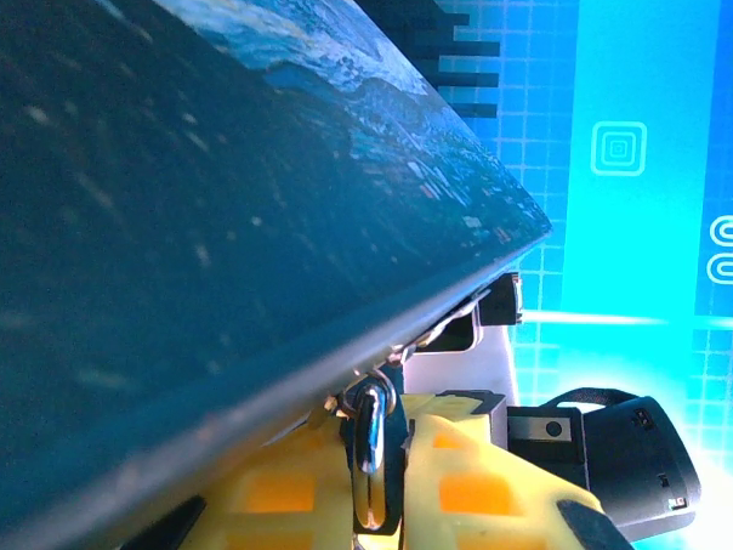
Is point x=433, y=516 located more distant from the camera compared to point x=528, y=119?
[1] No [2] Yes
1
Which one is closer to the lens, point x=608, y=264 or point x=682, y=478, in this image?
[1] point x=682, y=478 [2] point x=608, y=264
1
How far does point x=613, y=39 lie from the point of view of this shot?
[1] 651 millimetres [2] 941 millimetres
1
How far off is point x=659, y=210 from whoever took this picture?
[1] 663 millimetres [2] 1231 millimetres [3] 357 millimetres [4] 2286 millimetres
1
How far is point x=682, y=478 from point x=528, y=119?
[1] 260 millimetres [2] 560 millimetres
2
Quick one: depth of point x=726, y=302?
[1] 664 millimetres [2] 1190 millimetres
1
Give me the direct distance from point x=613, y=39 to point x=433, y=516.
[1] 771 millimetres [2] 1360 millimetres [3] 2399 millimetres [4] 4230 millimetres
1
